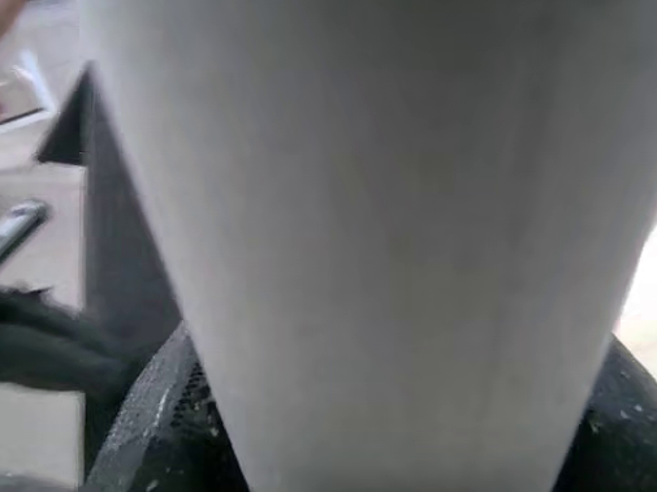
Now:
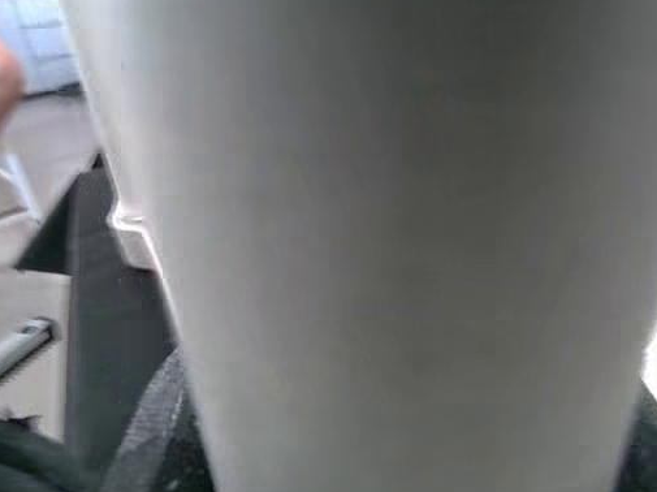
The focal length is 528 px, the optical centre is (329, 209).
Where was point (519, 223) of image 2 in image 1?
out of view
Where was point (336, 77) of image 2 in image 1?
out of view
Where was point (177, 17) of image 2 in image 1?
out of view
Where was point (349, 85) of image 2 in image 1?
out of view
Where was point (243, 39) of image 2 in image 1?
out of view
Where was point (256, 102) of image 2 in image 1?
out of view
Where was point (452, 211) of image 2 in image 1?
out of view
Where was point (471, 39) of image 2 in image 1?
out of view
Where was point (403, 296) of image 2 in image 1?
out of view
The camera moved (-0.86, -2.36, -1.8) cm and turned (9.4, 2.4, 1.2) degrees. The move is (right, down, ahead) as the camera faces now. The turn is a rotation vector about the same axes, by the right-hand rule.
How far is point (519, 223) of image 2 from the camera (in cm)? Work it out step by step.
Same point in image 1: out of view, so can't triangulate
Depth ≈ 4.8 cm
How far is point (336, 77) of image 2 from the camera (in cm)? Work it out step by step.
Same point in image 1: out of view, so can't triangulate
Depth ≈ 4.3 cm
